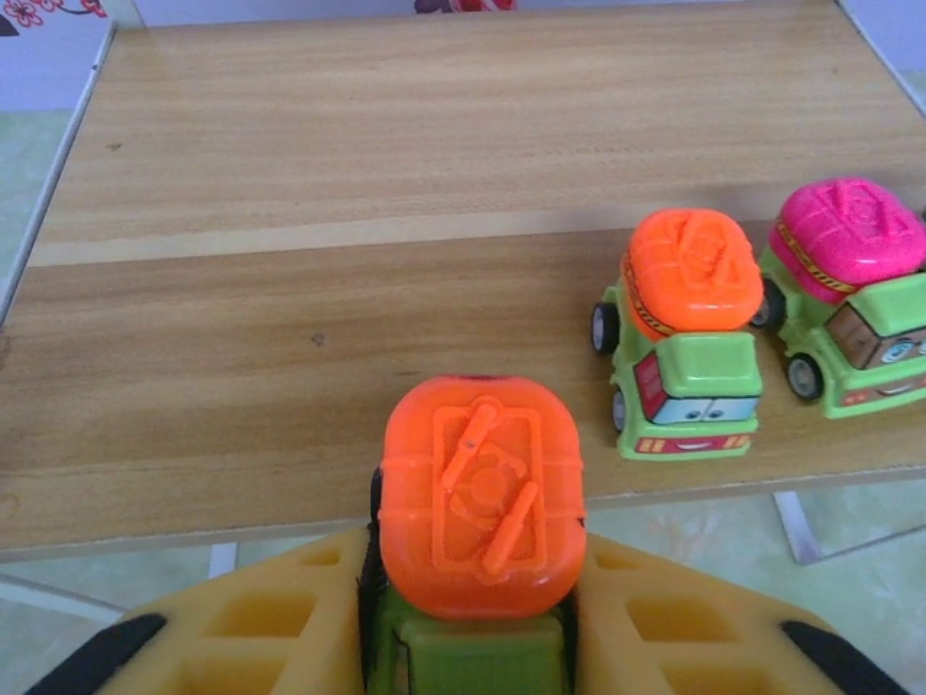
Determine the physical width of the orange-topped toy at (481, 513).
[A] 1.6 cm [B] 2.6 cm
B
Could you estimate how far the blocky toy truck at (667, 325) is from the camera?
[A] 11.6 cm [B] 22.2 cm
A
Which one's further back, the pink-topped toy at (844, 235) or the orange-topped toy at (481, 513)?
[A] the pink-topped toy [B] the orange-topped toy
A
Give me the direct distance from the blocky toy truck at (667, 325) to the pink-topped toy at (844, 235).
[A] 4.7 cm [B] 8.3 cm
A
